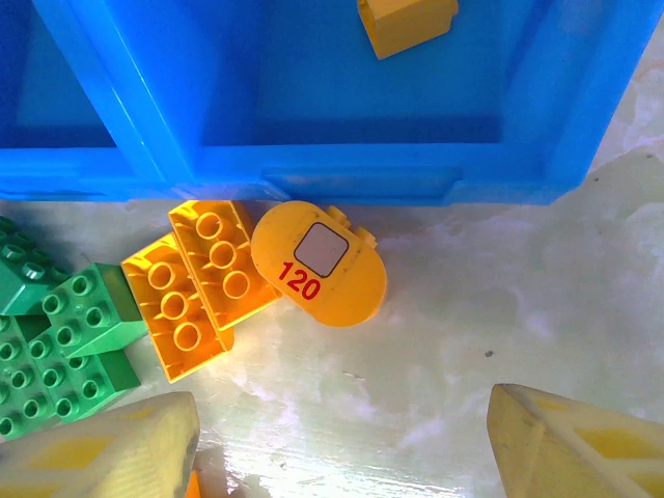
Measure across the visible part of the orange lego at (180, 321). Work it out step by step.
True size ≈ 6.3 cm
Endpoints: (139, 252), (205, 363)
Size in the image = √((205 − 139)² + (363 − 252)²) = 129 px
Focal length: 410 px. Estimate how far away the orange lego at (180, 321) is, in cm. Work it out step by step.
Distance = focal length × true size / size in the image = 410 × 6.3 / 129 = 20.0 cm
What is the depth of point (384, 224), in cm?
20.0
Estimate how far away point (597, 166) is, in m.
0.187
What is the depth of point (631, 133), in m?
0.186
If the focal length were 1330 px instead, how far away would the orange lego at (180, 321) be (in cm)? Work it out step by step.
Distance = focal length × true size / size in the image = 1330 × 6.3 / 129 = 65.0 cm
